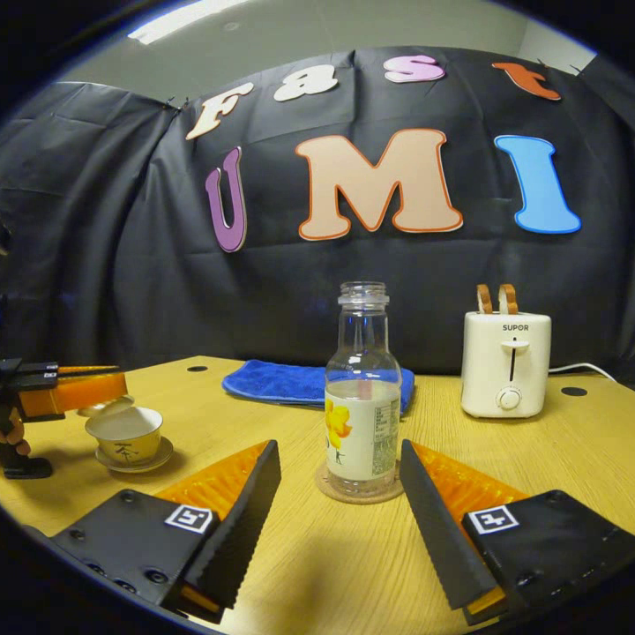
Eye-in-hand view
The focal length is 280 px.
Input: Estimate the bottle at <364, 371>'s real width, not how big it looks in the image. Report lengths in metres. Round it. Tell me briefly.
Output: To grasp the bottle at <364, 371>, the gripper must open about 0.05 metres.
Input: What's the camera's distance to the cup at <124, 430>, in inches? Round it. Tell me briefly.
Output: From the viewpoint of this photo, the cup at <124, 430> is 7 inches away.
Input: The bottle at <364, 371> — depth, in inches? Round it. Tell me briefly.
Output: The camera sees the bottle at <364, 371> at a depth of 7 inches.
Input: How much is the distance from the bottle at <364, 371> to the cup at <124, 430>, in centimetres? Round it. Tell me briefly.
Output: The cup at <124, 430> lies at a distance from the bottle at <364, 371> of about 23 centimetres.
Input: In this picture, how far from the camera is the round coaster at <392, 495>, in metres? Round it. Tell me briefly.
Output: From the lens, the round coaster at <392, 495> is about 0.19 metres away.
